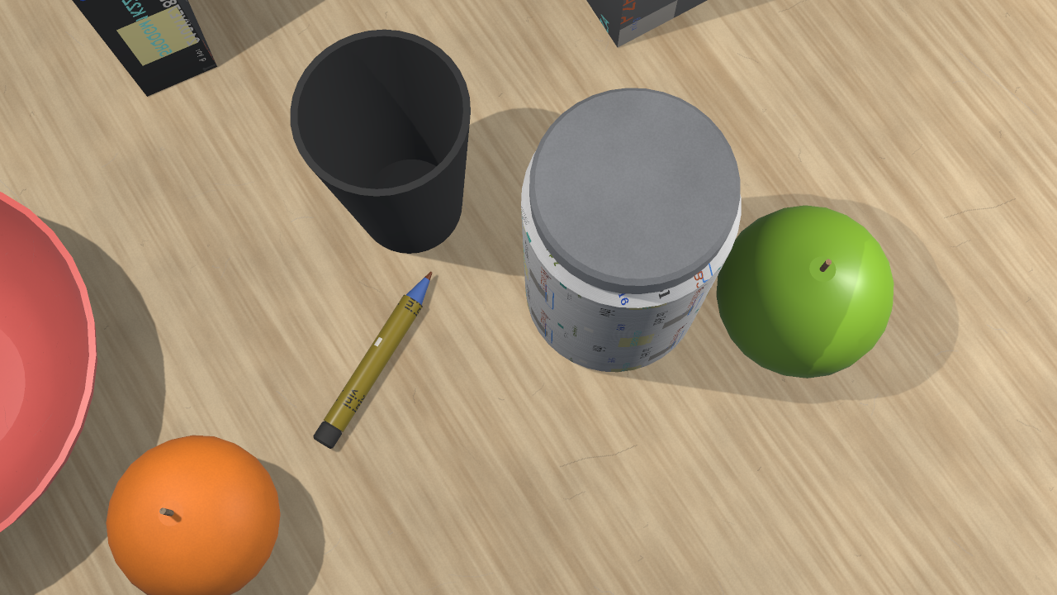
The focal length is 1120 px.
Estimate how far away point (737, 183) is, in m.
0.406
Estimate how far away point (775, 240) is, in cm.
48.1
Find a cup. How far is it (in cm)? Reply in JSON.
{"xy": [387, 135], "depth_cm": 53.3}
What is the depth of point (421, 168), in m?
0.557
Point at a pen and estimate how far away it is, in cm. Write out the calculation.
Pixel: (372, 365)
Edges: (322, 443), (431, 272)
Span in the image = sqrt((431 - 322)**2 + (443 - 272)**2) = 203 px
True span ~ 9.5 cm
Depth = focal length * true span / span in the image = 1120 * 9.5 / 203 = 52.4 cm
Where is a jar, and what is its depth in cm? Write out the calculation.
Pixel: (626, 226)
Edges: (522, 229), (737, 229)
Span in the image = 737 - 522 = 215 px
True span ~ 7.9 cm
Depth = focal length * true span / span in the image = 1120 * 7.9 / 215 = 41.2 cm
